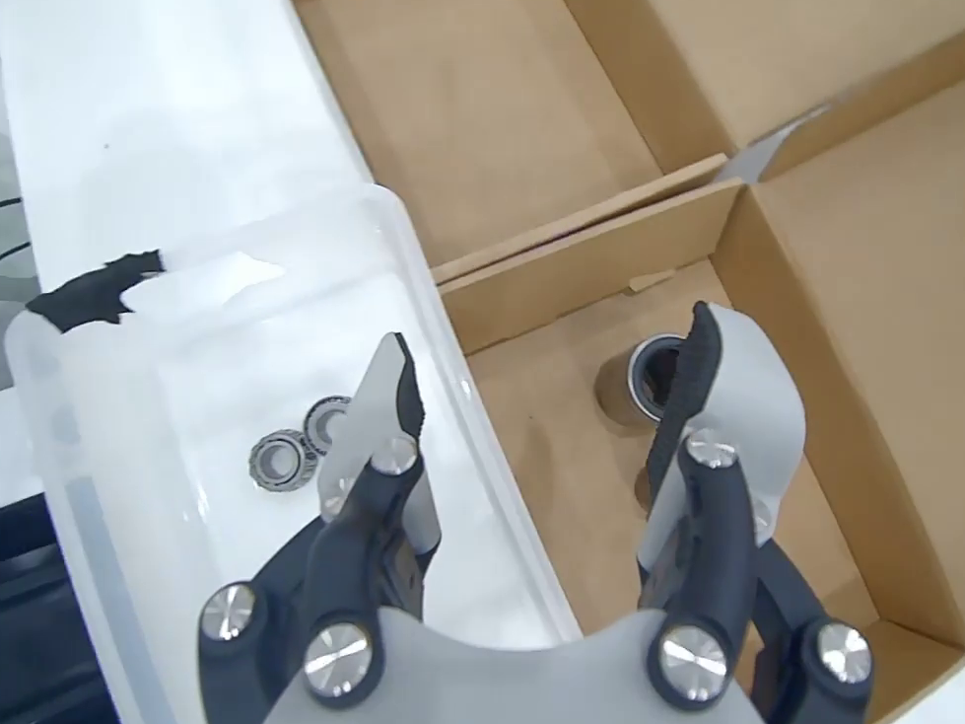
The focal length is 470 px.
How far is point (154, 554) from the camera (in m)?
0.276
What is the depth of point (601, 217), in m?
0.275
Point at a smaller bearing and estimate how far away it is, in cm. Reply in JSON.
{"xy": [283, 459], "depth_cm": 28.7}
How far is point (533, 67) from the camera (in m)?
0.360
